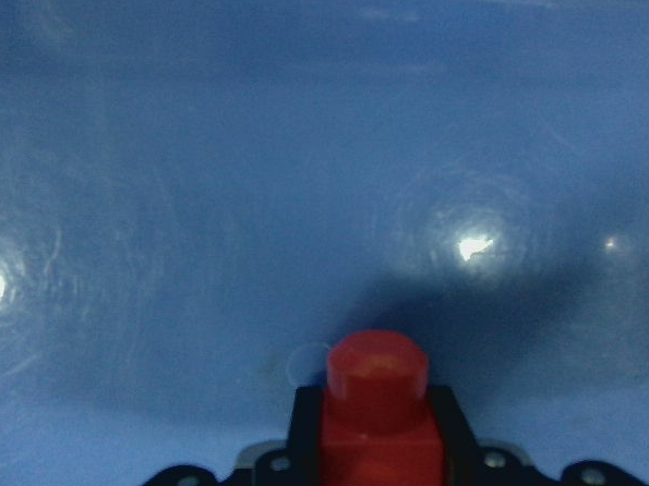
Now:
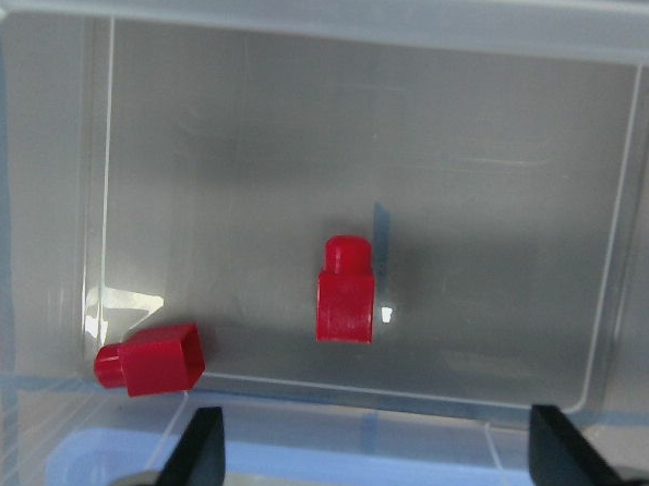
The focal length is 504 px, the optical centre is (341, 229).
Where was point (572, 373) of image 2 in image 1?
out of view
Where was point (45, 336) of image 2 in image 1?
out of view
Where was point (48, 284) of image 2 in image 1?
out of view
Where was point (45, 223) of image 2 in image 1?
out of view
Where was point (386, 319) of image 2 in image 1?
out of view
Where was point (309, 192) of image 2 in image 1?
out of view
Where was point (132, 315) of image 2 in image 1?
out of view
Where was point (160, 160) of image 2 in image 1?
out of view
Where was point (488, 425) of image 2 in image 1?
out of view
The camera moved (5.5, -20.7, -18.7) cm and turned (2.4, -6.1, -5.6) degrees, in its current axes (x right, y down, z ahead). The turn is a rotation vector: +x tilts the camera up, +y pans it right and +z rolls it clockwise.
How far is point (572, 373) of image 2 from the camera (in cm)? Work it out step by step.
Same point in image 1: out of view, so can't triangulate
Depth by eye ≈ 31.2 cm
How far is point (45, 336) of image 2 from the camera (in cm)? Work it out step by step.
Same point in image 1: out of view, so can't triangulate
Depth by eye ≈ 31.8 cm
